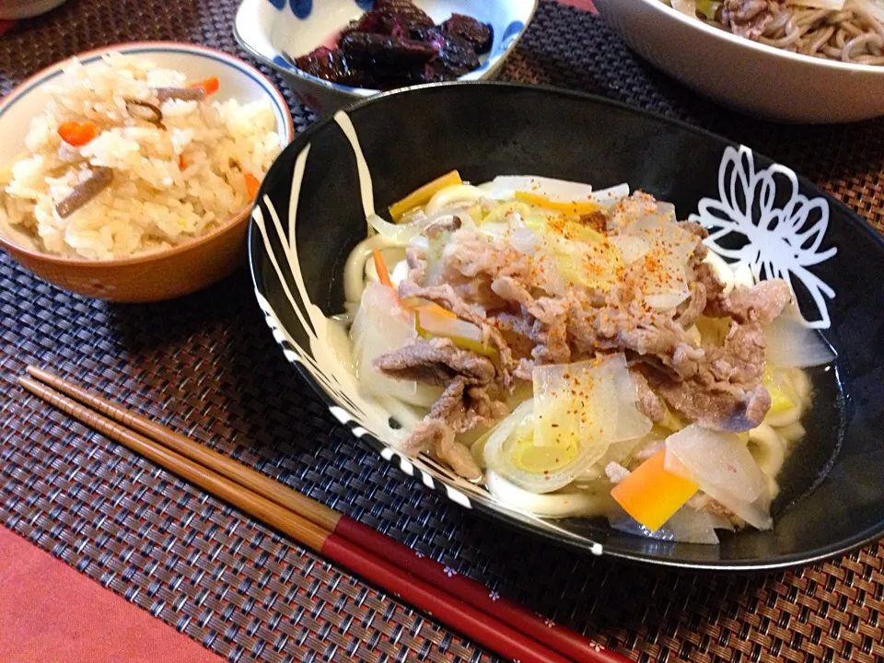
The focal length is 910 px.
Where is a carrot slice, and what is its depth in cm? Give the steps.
Pixel: (653, 492)
Edges: (617, 502), (692, 482)
Apparent size = √((692 - 617)² + (502 - 482)²) = 78 px
Physical size ≈ 2.5 cm
Depth = focal length × physical size / apparent size = 910 × 2.5 / 78 = 29.2 cm
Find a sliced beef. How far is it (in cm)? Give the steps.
Pixel: (452, 401)
Edges: (426, 341), (474, 477)
Apparent size = √((474 - 426)² + (477 - 341)²) = 144 px
Physical size ≈ 4.8 cm
Depth = focal length × physical size / apparent size = 910 × 4.8 / 144 = 30.3 cm
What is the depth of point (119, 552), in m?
0.303
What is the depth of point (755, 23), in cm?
41.9
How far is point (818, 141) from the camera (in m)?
0.442
